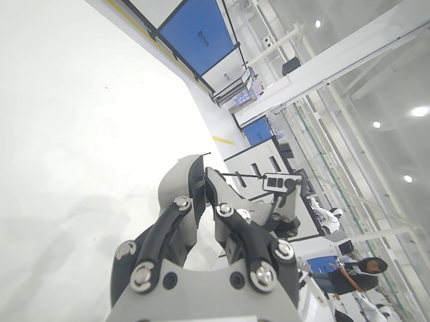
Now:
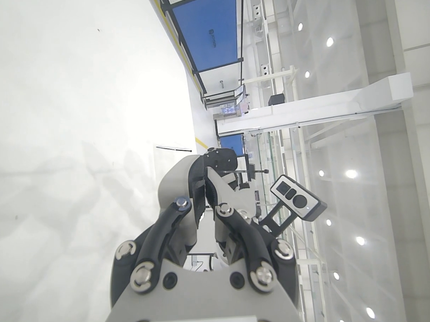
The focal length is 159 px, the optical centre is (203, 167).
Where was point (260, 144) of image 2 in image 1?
[288, 119]
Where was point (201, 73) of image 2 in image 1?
[203, 76]
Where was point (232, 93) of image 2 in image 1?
[240, 81]
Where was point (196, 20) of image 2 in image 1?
[183, 31]
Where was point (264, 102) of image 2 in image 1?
[277, 74]
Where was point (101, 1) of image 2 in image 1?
[99, 64]
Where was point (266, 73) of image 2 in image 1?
[269, 44]
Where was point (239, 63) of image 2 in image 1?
[237, 48]
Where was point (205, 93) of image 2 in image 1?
[214, 92]
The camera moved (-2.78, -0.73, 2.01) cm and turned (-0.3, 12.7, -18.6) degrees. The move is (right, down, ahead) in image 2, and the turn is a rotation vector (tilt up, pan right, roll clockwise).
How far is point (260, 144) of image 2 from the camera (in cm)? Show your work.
In image 1: (288, 119)
Lens distortion: small
Without the rotation = (288, 119) rotated by (0.3, -12.7, 18.6) degrees = (257, 144)
Parallax in x = 257 - 260 = -3 px, too small to triangulate
Estimated depth ~ 463.8 cm
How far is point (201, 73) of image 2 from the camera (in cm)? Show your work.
In image 1: (203, 76)
Lens distortion: small
Without the rotation = (203, 76) rotated by (0.3, -12.7, 18.6) degrees = (198, 74)
Parallax in x = 198 - 201 = -3 px, too small to triangulate
Estimated depth ~ 299.0 cm
